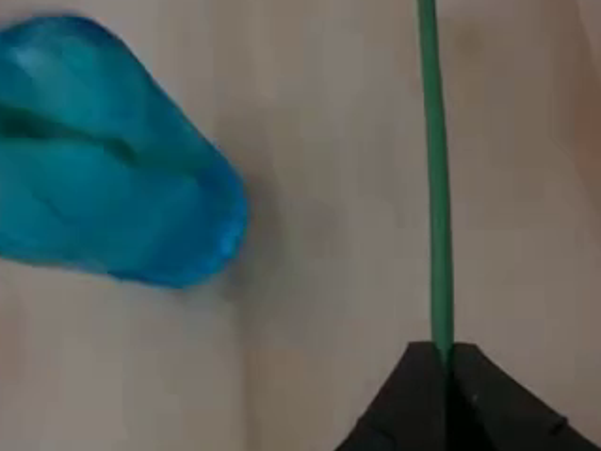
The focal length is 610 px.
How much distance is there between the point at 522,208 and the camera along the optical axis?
18.8cm

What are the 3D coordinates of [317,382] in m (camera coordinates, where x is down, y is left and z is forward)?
(0.051, -0.006, 0.199)

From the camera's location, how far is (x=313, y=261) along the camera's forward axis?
0.213 m

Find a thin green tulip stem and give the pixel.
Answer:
(432,153)

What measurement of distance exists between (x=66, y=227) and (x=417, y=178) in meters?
0.108

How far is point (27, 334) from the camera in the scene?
25.6 centimetres

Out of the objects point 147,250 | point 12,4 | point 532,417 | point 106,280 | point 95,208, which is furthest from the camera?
point 12,4

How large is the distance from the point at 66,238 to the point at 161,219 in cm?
2.6

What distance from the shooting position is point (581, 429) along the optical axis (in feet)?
0.529

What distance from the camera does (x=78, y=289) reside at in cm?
25.2

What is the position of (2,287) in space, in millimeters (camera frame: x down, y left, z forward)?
(26, 120, 269)

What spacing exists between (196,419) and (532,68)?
0.544 ft

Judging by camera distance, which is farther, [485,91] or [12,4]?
[12,4]

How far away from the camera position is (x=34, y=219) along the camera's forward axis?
0.581 ft

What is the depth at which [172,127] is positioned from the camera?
187 mm

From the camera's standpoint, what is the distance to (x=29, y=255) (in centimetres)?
18.7

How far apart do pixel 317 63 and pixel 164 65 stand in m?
0.070

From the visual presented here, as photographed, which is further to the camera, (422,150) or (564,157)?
(422,150)
